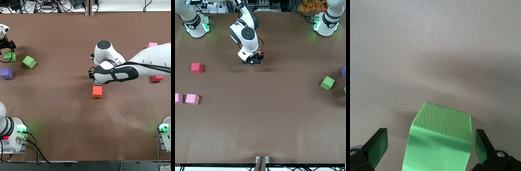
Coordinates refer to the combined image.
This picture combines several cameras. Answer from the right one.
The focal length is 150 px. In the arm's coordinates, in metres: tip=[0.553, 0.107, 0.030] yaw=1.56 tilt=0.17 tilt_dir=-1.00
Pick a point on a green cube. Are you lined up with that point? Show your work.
Green cube: at (438, 140)
Going straight down, the gripper lands at: (431, 136)
Error right in the picture ~ 0.015 m
Error up in the picture ~ 0.019 m, ignoring height (the point only appears below the landing spot because of the viewpoint)
Picture right, in the arm's axes = (cos(yaw), sin(yaw)) = (cos(1.56), sin(1.56)) = (0.011, 1.000)
Picture up, in the arm's axes = (-sin(yaw), cos(yaw)) = (-1.000, 0.011)
Move = error right * picture right + error up * picture up = 0.015 * (0.011, 1.000) + 0.019 * (-1.000, 0.011) = (-0.019, 0.015) m
New position = tip + move = (0.553, 0.107) + (-0.019, 0.015) = (0.534, 0.122) m
Distance to move = sqrt((-0.019)**2 + 0.015**2) = 0.024 m
Lined up (within 0.02 m)? 0.024 >= 0.02, so no
